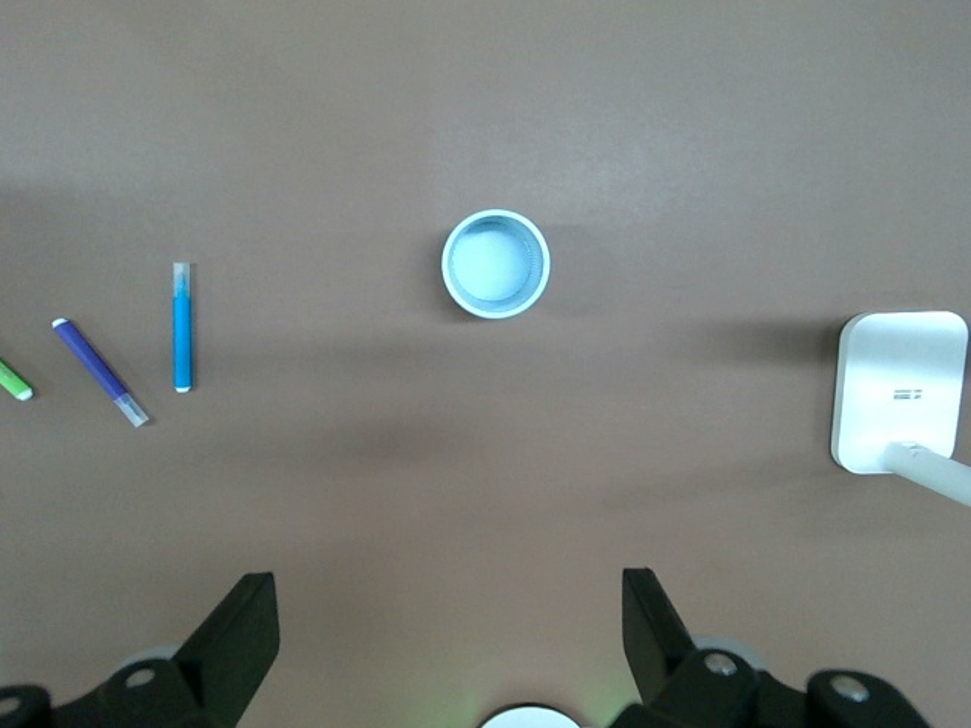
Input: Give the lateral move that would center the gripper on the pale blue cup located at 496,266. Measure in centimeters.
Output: right by 2.2 centimetres
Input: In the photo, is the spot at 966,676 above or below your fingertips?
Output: below
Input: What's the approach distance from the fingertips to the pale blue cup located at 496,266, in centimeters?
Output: around 42.8 centimetres
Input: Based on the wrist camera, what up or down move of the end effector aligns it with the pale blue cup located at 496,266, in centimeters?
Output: up by 10.9 centimetres
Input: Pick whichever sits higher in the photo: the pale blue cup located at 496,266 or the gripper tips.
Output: the pale blue cup located at 496,266
